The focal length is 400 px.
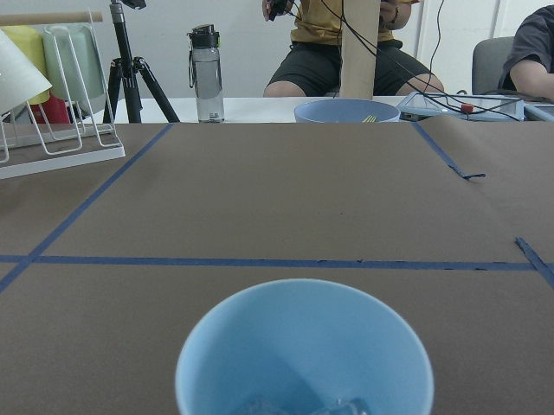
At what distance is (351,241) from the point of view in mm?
343

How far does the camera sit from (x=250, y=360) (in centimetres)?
16.0

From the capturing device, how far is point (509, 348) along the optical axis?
236 millimetres

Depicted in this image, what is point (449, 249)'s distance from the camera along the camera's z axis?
1.083ft

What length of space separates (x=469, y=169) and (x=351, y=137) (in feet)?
0.588

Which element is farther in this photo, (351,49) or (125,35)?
(351,49)

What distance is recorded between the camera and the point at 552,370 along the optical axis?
22.1 cm

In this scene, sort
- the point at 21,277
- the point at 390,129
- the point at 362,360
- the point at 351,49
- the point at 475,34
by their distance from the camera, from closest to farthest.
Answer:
1. the point at 362,360
2. the point at 21,277
3. the point at 390,129
4. the point at 351,49
5. the point at 475,34

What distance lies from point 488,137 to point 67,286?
1.845 ft

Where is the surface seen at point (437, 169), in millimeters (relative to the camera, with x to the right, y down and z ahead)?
(190, -48, 479)

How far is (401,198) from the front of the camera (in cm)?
41.4

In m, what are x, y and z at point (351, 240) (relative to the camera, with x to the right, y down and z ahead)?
(0.064, 0.027, 0.344)

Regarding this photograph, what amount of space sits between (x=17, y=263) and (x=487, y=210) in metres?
0.419

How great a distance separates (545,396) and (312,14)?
5.185ft

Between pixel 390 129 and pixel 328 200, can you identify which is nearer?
pixel 328 200

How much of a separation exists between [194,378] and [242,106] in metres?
1.121

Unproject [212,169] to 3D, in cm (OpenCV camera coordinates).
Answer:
(-8.0, -5.0, 49.7)

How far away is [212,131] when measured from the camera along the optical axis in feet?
2.078

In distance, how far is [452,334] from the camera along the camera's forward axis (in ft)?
0.811

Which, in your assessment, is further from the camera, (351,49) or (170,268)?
(351,49)

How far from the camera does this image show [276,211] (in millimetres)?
395

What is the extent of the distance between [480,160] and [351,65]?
2.503 feet

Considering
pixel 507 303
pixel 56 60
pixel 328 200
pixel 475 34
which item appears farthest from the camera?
pixel 475 34
